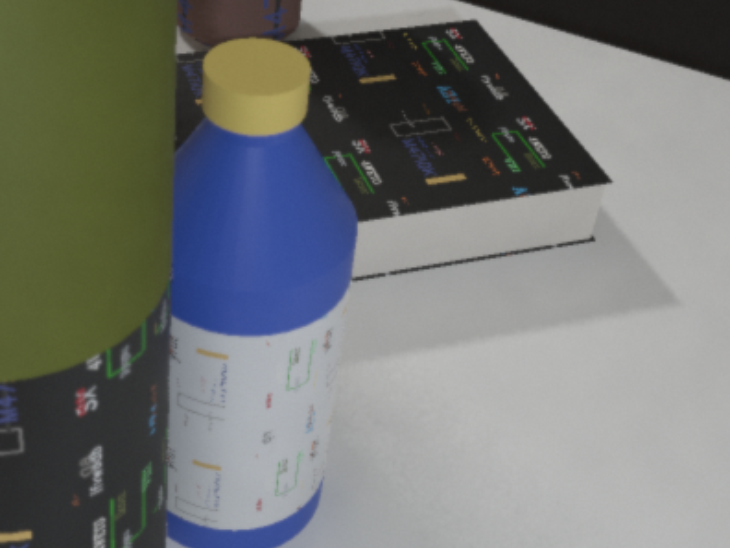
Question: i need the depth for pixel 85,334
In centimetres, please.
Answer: Around 28.8 centimetres.

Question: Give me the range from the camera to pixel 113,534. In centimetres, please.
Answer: Around 34.3 centimetres.

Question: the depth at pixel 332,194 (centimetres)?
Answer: Around 37.9 centimetres.

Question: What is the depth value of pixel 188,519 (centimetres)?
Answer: Around 43.5 centimetres.

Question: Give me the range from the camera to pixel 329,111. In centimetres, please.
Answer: Around 59.6 centimetres.

